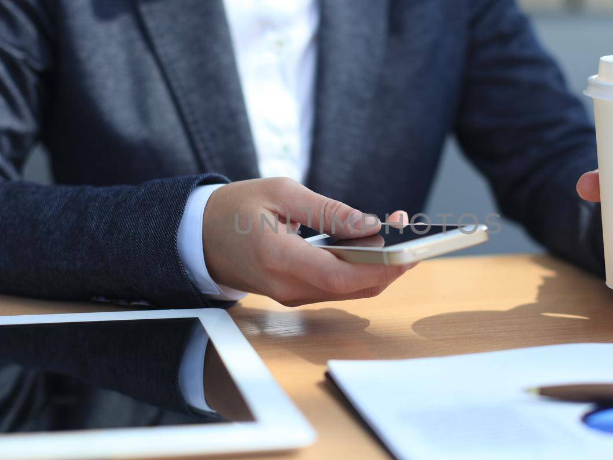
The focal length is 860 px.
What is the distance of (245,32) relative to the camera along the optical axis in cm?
103

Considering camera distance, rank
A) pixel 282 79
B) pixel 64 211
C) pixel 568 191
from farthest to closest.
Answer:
pixel 282 79 > pixel 568 191 > pixel 64 211

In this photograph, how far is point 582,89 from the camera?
1520 mm

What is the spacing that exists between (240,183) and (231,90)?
374 millimetres

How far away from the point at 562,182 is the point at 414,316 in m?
0.37

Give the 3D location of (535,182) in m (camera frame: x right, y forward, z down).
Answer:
(0.26, 0.96, -0.05)

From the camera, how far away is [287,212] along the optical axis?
0.56 metres

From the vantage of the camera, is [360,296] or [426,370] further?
[360,296]

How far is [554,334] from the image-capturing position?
0.56m

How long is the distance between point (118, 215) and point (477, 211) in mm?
1049

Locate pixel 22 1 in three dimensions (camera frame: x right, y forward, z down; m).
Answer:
(-0.31, 0.96, -0.25)

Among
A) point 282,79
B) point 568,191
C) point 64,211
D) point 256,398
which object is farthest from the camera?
point 282,79

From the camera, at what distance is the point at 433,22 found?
3.47 feet

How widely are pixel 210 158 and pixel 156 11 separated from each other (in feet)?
0.57

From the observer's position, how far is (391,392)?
0.44 meters

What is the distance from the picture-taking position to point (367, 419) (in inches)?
16.3

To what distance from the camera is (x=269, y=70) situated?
3.39ft

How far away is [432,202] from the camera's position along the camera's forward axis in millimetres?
1552

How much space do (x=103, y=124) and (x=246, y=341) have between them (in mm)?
511

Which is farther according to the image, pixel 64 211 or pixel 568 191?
pixel 568 191

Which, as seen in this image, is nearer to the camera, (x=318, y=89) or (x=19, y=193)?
(x=19, y=193)

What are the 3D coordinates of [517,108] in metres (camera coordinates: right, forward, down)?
(0.27, 1.07, -0.15)

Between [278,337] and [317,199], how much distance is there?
9 cm
